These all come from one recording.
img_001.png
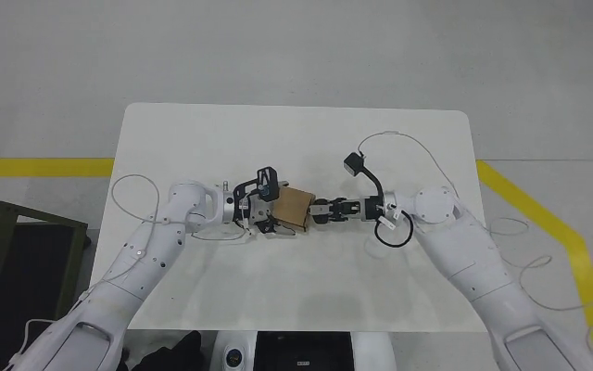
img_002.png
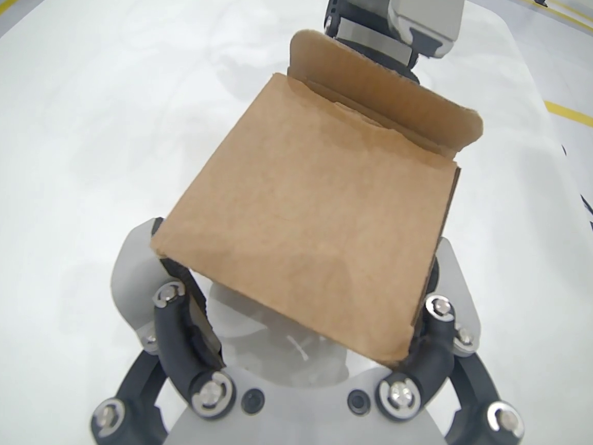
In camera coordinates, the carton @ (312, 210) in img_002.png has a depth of 3.2in.
